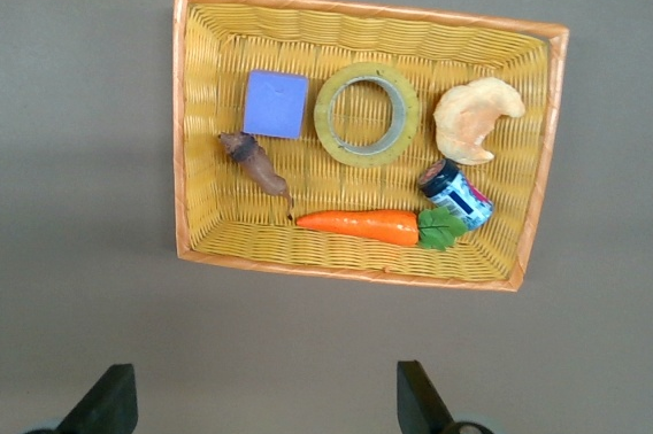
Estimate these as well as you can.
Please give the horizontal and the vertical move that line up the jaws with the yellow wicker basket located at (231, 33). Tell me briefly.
Go 6cm to the left and 21cm up.
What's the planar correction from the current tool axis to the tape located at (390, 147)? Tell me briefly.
Move 11cm to the right and 9cm up.
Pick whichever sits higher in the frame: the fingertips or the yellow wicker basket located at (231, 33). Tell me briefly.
In the frame, the yellow wicker basket located at (231, 33) appears higher than the fingertips.
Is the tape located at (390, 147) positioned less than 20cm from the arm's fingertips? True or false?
False.
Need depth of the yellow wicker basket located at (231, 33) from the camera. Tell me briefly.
49cm or so.
